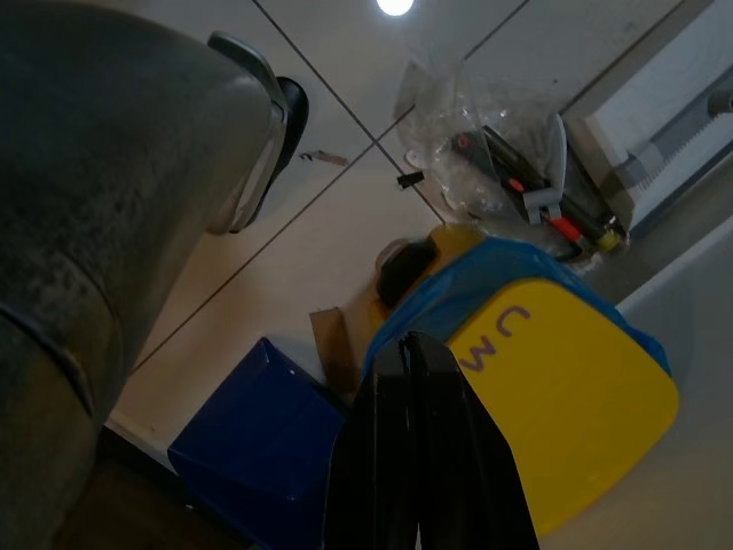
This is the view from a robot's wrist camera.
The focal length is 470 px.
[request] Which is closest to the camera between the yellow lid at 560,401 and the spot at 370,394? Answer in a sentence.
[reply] Comparing how far the yellow lid at 560,401 and the spot at 370,394 are from the camera, the nearer is the spot at 370,394.
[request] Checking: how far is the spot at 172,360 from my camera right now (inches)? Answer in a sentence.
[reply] The depth of the spot at 172,360 is 28.6 inches.
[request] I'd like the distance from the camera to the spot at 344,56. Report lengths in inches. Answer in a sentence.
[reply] The distance from the camera to the spot at 344,56 is 23.1 inches.
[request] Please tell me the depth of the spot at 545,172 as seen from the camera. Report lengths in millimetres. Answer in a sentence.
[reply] In camera coordinates, the spot at 545,172 has a depth of 601 millimetres.
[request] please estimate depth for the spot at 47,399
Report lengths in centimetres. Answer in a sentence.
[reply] The spot at 47,399 is at a depth of 10.9 centimetres.
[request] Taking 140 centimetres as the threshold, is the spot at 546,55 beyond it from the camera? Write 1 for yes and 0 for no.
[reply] 0
